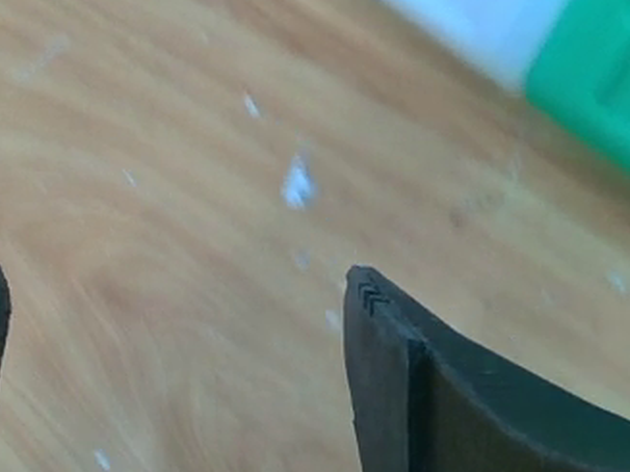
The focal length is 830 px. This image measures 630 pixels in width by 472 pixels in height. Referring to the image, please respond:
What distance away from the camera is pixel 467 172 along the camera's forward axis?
22.1cm

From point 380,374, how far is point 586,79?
0.099 m

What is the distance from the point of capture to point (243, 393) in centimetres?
20.6

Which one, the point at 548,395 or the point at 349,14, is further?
the point at 349,14

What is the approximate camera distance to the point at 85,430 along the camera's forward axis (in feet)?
0.677

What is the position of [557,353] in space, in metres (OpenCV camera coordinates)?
(0.055, 0.027, 0.203)

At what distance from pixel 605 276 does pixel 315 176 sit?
0.075 meters

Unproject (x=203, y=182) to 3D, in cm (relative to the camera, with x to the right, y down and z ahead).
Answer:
(-3.1, -1.5, 22.7)

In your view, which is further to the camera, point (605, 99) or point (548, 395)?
point (605, 99)

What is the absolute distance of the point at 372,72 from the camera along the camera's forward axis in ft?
0.769

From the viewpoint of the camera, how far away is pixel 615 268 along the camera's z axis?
20.9cm

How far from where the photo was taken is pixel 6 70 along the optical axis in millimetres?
247

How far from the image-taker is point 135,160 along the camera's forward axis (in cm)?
23.2

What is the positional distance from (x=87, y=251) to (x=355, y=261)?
7.3cm

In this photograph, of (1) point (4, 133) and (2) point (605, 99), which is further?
(1) point (4, 133)

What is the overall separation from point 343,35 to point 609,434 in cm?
17.7

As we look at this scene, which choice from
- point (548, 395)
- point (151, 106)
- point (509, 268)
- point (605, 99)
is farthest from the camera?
point (151, 106)

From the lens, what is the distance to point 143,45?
0.245 metres

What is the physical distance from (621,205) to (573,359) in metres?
0.041

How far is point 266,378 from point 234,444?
0.017 meters

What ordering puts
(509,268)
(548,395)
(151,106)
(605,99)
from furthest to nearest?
(151,106) → (509,268) → (605,99) → (548,395)

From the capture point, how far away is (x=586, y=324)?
20.5cm

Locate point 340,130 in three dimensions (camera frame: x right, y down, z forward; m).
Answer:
(0.006, -0.029, 0.229)
